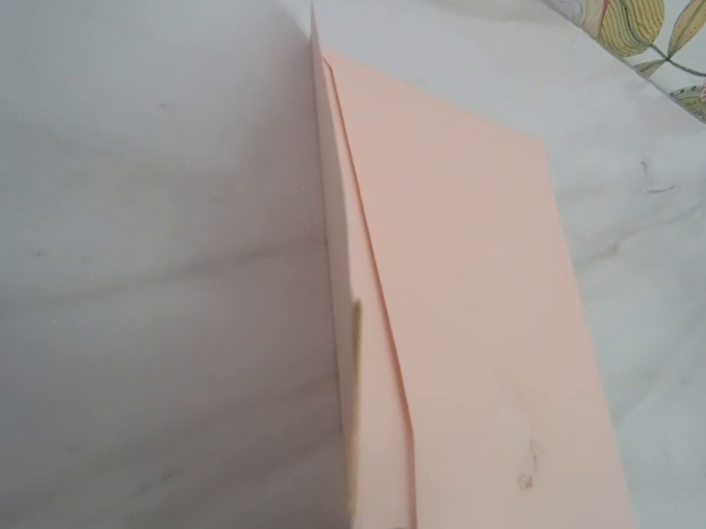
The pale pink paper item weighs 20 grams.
Prompt: What is the distance between the point at 538,430 and the pink envelope at 489,336, measured point to point? [mm] A rough figure will do. Return JSON.
Response: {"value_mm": 30}

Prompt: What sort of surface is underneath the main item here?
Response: A pale, marble-patterned surface.

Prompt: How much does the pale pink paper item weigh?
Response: It weighs 20 grams.

Prompt: What's the range from the camera to the point at 343,115? [mm] A rough figure will do. Return JSON.
Response: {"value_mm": 148}

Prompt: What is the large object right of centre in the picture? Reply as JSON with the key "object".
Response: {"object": "envelope"}

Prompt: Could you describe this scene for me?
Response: A pale pink envelope with a visible flap edge and a small brownish smudge is on a white marble-look surface with soft grey veins. A leaf-patterned item in yellow and green tones peeks in at the top right corner. The picture is a little blurry.

Prompt: Which sits in front relative to the camera, the pink envelope at 489,336 or the point at 218,139? Return JSON.
Response: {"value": "point at 218,139"}

Prompt: Order the point at 568,265 and the point at 440,206 by distance to the camera: which is closest? Return JSON.
Response: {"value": "point at 440,206"}

